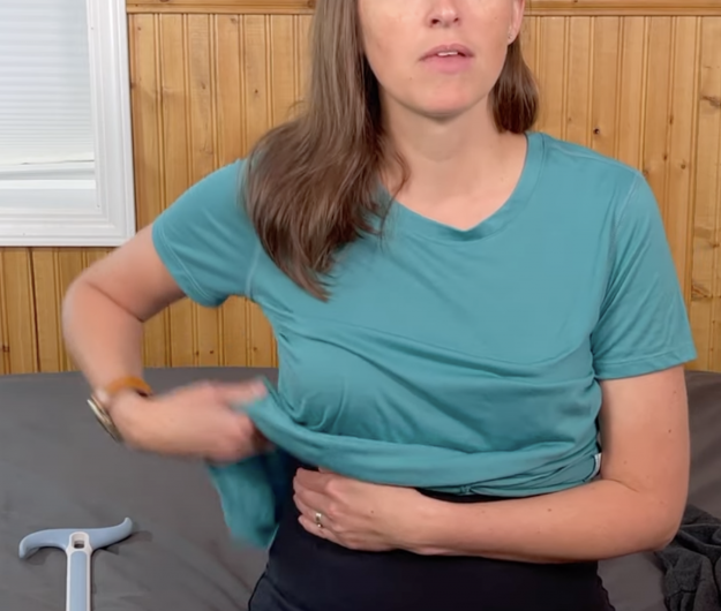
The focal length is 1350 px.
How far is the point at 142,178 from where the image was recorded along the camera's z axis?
108 inches

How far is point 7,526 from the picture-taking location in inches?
70.4

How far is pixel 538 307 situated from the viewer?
1.27 metres

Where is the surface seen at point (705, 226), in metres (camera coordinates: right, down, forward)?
(0.71, -0.16, 2.74)

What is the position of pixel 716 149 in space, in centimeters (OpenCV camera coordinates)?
(72, -32, 271)

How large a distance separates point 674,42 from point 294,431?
167 cm

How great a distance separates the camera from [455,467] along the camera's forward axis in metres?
1.23

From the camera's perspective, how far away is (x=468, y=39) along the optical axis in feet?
4.19

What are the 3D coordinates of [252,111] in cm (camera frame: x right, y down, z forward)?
(-22, -39, 272)

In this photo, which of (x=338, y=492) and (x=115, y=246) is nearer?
(x=338, y=492)

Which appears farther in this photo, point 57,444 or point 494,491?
point 57,444

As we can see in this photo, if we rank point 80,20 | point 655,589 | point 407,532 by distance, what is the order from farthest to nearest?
point 80,20 > point 655,589 > point 407,532

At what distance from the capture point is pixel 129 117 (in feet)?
8.92

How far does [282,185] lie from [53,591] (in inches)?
23.1

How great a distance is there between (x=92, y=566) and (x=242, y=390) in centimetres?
47

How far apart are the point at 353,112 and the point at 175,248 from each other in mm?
236

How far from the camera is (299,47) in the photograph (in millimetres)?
2679

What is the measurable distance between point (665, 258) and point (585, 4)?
145 cm

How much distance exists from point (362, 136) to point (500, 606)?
1.59 ft

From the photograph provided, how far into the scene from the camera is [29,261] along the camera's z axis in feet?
9.27

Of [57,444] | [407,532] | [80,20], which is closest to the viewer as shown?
[407,532]

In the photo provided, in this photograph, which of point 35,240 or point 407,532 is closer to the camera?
point 407,532

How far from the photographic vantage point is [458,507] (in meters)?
1.21
